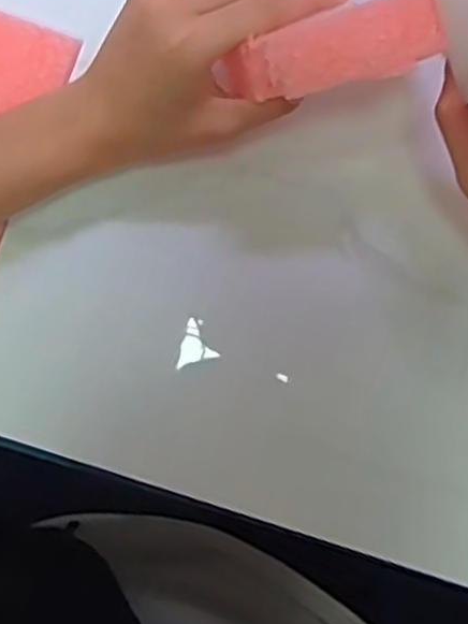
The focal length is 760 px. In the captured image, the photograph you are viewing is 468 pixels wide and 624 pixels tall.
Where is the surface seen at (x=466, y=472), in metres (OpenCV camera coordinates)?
(0.101, 0.066, 0.360)

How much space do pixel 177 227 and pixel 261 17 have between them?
0.385 feet

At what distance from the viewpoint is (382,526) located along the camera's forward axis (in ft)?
1.18

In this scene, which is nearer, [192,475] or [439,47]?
[439,47]

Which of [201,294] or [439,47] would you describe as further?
[201,294]

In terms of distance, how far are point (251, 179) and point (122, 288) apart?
3.13 inches

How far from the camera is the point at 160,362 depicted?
37.4 centimetres

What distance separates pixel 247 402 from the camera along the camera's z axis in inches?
14.72

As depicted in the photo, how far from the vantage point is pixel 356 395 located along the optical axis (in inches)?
14.25

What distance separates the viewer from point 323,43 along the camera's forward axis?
0.26 meters

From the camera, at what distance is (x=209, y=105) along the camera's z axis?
0.980ft

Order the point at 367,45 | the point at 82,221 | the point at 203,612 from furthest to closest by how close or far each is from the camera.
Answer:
the point at 203,612 > the point at 82,221 > the point at 367,45

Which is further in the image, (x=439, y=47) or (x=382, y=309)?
(x=382, y=309)

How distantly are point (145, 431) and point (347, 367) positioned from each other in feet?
0.32

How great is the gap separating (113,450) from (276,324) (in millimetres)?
95

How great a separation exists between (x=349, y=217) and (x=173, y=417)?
0.408ft

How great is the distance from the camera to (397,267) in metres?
0.35

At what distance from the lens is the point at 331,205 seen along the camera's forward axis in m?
0.36

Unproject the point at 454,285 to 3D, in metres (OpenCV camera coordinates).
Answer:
(0.099, -0.014, 0.352)

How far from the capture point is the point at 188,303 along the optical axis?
371mm

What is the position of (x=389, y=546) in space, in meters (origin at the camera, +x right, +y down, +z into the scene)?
(0.065, 0.095, 0.359)

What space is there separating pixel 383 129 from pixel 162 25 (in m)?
0.13

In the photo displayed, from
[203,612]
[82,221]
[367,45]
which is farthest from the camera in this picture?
[203,612]
